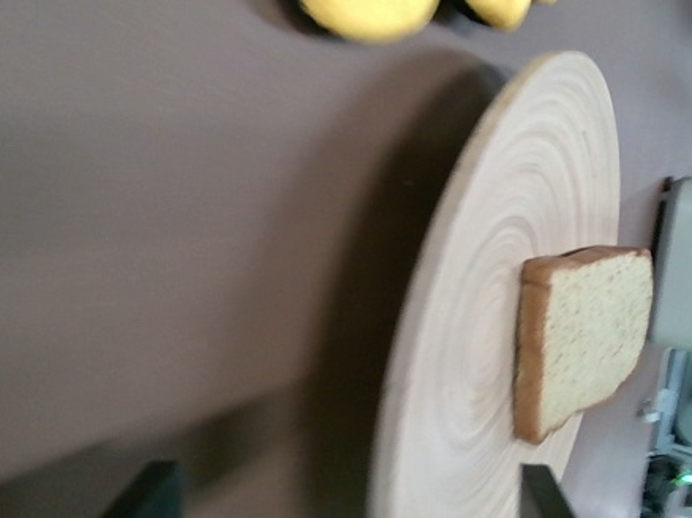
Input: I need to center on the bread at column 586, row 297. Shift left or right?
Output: right
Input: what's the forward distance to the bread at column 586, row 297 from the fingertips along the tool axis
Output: roughly 18.9 centimeters
